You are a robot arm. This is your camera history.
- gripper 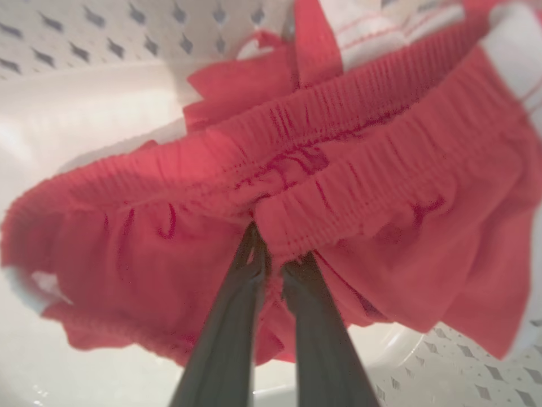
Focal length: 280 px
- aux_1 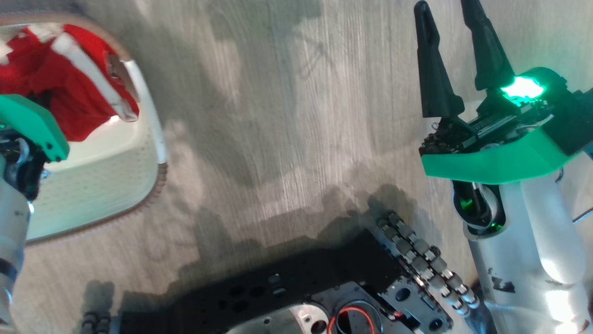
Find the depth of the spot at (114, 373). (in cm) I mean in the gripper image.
16.8 centimeters
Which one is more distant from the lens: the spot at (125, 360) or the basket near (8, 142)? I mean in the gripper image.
The spot at (125, 360)
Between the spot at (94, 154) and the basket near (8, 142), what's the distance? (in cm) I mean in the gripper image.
3.6 centimeters
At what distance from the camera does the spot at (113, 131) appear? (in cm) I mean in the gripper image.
13.3 centimeters
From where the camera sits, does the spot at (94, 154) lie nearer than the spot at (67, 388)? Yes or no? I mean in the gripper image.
Yes
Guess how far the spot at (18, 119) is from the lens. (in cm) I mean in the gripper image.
12.0 centimeters
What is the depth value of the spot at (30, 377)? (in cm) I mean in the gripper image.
16.2 centimeters
